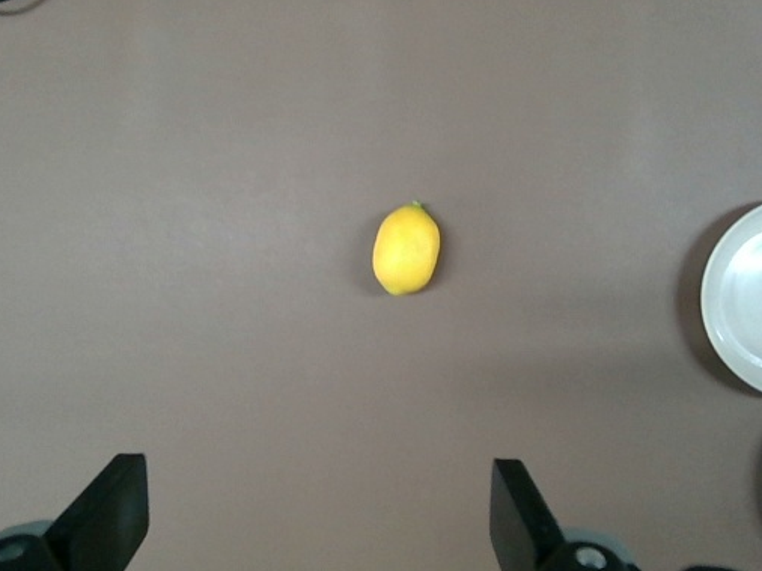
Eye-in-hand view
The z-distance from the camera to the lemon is 548mm.
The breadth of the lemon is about 61mm.
